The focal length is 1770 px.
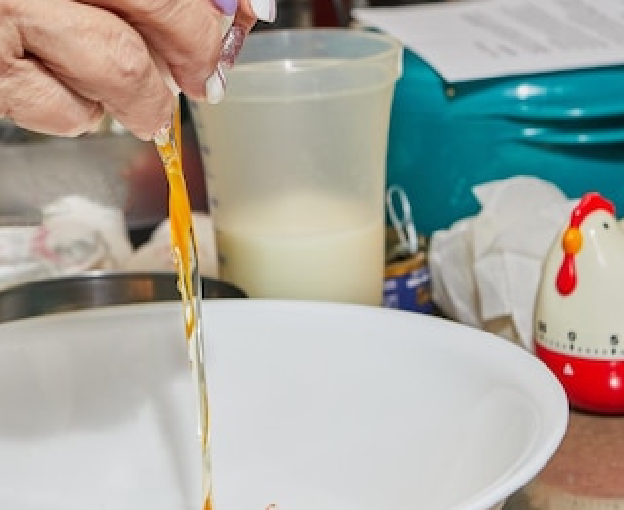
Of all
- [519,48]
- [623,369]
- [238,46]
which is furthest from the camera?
[519,48]

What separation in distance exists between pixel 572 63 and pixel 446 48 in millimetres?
88

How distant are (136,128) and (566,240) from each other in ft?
1.12

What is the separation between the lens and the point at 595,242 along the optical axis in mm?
991

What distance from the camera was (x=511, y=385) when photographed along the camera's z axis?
789mm

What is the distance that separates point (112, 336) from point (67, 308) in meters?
0.15

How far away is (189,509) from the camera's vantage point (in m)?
0.90

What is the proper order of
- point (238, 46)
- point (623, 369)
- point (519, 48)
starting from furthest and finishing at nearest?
1. point (519, 48)
2. point (623, 369)
3. point (238, 46)

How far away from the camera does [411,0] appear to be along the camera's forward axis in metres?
1.44

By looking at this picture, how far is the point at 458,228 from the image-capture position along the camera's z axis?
1.09m

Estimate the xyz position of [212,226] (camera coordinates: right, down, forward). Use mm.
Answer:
(-63, -18, 1118)

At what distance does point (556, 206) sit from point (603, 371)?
14cm

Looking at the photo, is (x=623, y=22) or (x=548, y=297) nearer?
(x=548, y=297)

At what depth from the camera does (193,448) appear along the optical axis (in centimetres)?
92

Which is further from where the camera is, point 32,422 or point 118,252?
point 118,252

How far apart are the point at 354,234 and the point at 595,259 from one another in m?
0.15

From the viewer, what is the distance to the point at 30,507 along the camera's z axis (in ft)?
2.88

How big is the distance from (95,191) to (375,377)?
0.52 meters

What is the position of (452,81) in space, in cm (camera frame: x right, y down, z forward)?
(9, -11, 115)

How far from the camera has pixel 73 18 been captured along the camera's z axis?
0.67m

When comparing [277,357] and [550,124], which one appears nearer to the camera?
[277,357]

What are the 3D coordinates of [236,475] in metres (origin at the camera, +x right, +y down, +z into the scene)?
(-0.04, 0.11, 0.91)

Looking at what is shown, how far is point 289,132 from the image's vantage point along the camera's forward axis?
1.03 metres
